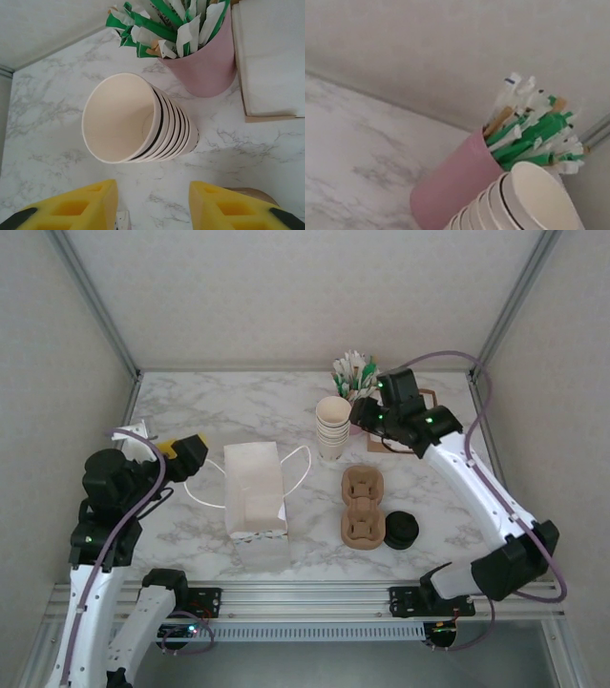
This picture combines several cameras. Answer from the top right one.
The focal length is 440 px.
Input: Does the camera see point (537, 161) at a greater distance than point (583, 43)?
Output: no
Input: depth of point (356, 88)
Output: about 72 cm
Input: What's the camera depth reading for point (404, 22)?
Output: about 68 cm
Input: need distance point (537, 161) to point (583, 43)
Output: about 38 cm
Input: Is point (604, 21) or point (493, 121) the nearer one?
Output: point (493, 121)
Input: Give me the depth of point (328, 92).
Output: about 67 cm
